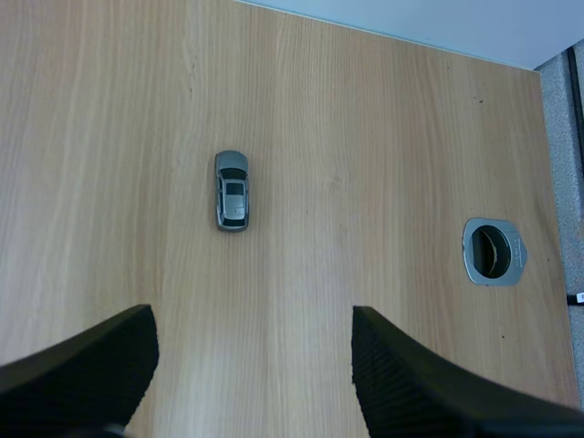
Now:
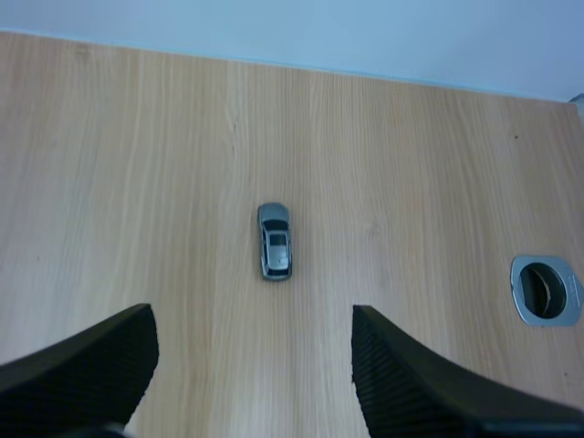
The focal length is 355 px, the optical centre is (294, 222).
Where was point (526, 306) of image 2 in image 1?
[475, 266]
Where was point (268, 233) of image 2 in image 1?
[225, 181]
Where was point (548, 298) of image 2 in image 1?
[495, 260]
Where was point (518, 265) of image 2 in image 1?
[471, 226]
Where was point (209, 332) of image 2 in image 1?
[159, 282]
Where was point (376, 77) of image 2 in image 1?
[347, 25]
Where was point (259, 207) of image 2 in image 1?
[217, 154]
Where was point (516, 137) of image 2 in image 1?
[480, 101]
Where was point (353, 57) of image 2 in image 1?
out of view
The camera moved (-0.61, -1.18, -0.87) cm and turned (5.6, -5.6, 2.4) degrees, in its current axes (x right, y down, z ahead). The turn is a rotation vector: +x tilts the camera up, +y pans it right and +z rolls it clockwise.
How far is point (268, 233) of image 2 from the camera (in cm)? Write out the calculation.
Same point in image 1: (225, 181)
Lens distortion: small
Without the rotation = (225, 181) rotated by (-5.6, 5.6, -2.4) degrees = (260, 218)
Disparity in y = 218 − 233 = -15 px
Pixels from centre = 218 − 222 = -4 px
Depth = (focal length × move down − pixels from centre × move ahead) / disparity = (355 × (-1.18) − (-4) × (-0.87)) / (-15) = (-418.9 − 3.48) / (-15) = -422.38 / (-15) = 28.2 cm
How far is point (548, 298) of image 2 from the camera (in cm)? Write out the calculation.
Same point in image 1: (495, 260)
Lens distortion: small
Without the rotation = (495, 260) rotated by (-5.6, 5.6, -2.4) degrees = (550, 289)
Disparity in y = 289 − 298 = -9 px, too small to triangulate
Estimated depth ≈ 34.6 cm
